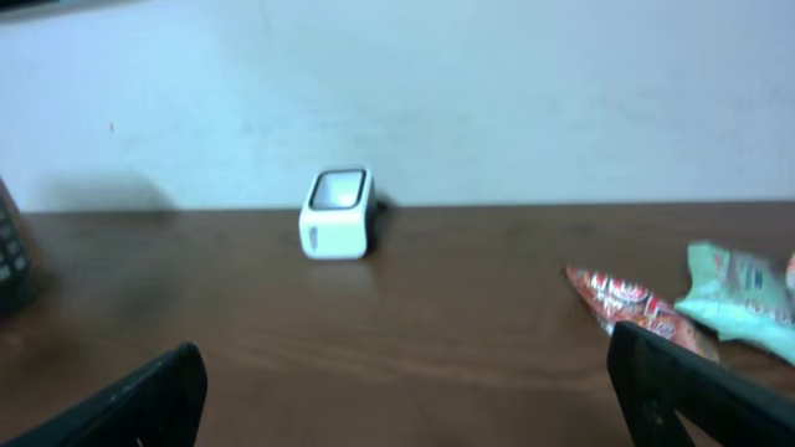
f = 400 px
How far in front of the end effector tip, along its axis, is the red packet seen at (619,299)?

Roughly 8.7 in.

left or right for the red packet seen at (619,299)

right

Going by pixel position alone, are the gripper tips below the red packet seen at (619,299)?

Yes.

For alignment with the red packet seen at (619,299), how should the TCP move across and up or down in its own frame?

Right 7.7 in; down 5.4 in.

